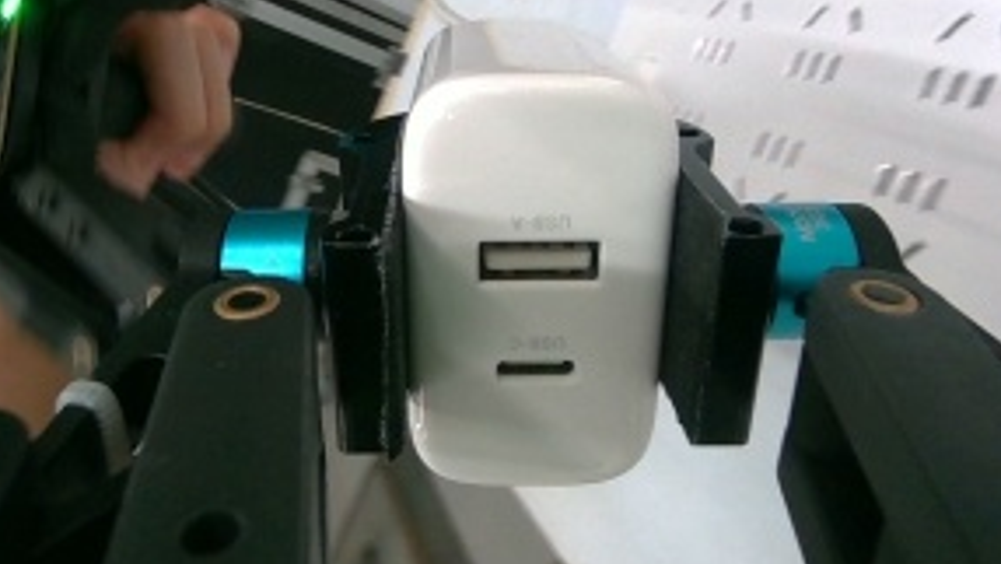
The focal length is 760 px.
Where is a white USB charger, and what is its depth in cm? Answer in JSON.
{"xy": [540, 162], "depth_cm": 8.9}
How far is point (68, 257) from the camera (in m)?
0.172
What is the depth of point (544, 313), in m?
0.094
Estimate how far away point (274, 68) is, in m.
1.654
